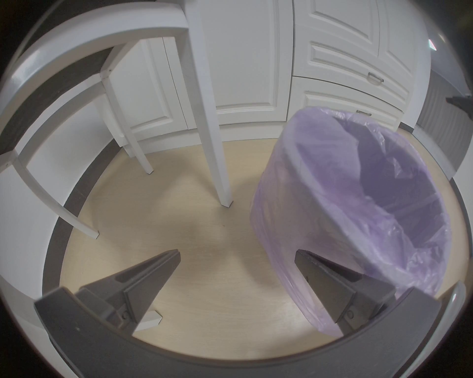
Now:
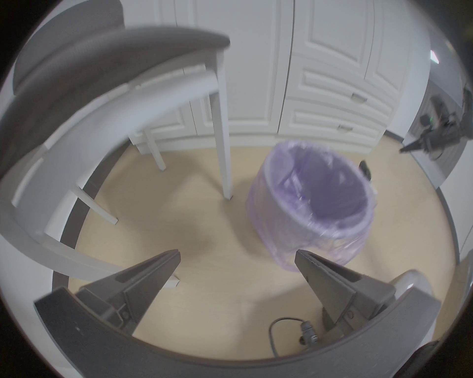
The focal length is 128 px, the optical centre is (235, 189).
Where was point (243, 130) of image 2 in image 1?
[244, 119]
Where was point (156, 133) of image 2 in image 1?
[142, 131]
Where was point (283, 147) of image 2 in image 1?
[312, 114]
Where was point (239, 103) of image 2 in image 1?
[236, 85]
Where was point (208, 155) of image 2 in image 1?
[202, 152]
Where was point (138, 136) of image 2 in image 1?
[122, 137]
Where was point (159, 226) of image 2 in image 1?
[139, 244]
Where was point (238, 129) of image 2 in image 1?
[237, 119]
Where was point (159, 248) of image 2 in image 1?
hidden
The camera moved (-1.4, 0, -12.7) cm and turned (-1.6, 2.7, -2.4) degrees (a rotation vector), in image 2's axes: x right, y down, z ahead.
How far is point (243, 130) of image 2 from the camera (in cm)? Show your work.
Same point in image 1: (244, 119)
Lens distortion: too large to triangulate
Estimated depth ≈ 58.0 cm
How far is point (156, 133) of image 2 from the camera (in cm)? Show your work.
Same point in image 1: (142, 131)
Lens distortion: too large to triangulate
Estimated depth ≈ 55.0 cm
